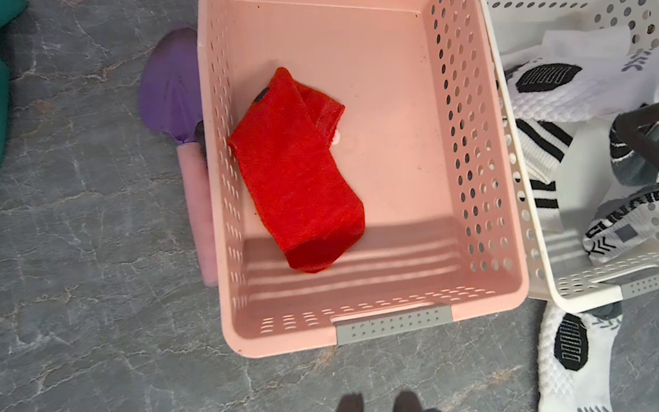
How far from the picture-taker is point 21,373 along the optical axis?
0.276 meters

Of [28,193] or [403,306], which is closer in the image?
[403,306]

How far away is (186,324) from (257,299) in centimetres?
5.4

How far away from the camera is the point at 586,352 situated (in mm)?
324

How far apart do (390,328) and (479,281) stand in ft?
0.340

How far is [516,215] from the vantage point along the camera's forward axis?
9.99 inches

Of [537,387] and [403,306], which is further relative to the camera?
[537,387]

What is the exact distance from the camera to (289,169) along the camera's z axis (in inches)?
11.42

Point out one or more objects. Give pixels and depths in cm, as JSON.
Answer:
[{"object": "pink basket", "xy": [487, 204], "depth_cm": 28.8}]

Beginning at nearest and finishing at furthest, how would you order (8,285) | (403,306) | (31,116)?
1. (403,306)
2. (8,285)
3. (31,116)

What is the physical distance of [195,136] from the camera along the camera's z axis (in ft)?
0.982

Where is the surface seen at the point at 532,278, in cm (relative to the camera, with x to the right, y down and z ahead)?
(15.9, 5.3, 26.5)

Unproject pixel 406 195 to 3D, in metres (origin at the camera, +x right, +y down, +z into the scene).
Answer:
(0.074, -0.010, 0.333)

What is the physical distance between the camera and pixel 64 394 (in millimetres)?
276

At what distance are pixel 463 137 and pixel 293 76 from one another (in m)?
0.163

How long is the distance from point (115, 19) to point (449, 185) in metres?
0.322

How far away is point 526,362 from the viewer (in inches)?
12.71

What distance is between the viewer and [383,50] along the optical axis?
35.5 cm
